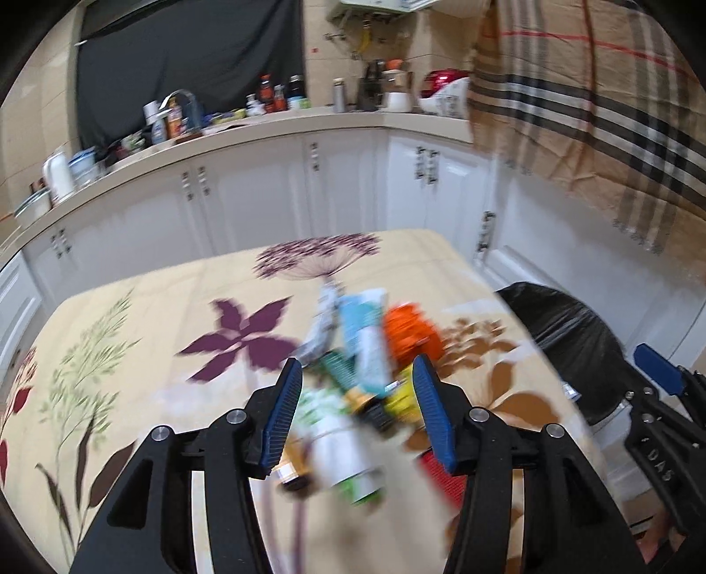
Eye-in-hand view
[request] I'd like the distance from the camera to the spot at x=194, y=204.
A) 223.3 cm
B) 357.3 cm
C) 139.6 cm
D) 87.3 cm
[reply] D
[request] Please determine whether the spot at x=426, y=315 is closer to the camera than the spot at x=456, y=242.
A) Yes
B) No
[reply] A
[request] What's the depth of the spot at x=550, y=402 in this frame?
A) 24.0 cm
B) 17.0 cm
[reply] B
[request] What depth does the camera see the spot at x=155, y=349 at?
A) 40.5 cm
B) 129.7 cm
C) 22.6 cm
D) 72.4 cm
[reply] C
[request] For the spot at x=161, y=236 and the spot at x=359, y=456, whose distance to the camera is larger?
A) the spot at x=161, y=236
B) the spot at x=359, y=456
[reply] A
[request] Straight-line distance, the spot at x=426, y=315 to the spot at x=456, y=242?
A) 129.1 cm
B) 14.3 cm
C) 62.1 cm
D) 29.8 cm
[reply] C
[request] distance from the spot at x=359, y=456 to the spot at x=194, y=204?
A) 215.5 cm
B) 876.2 cm
C) 434.6 cm
D) 106.9 cm
[reply] D
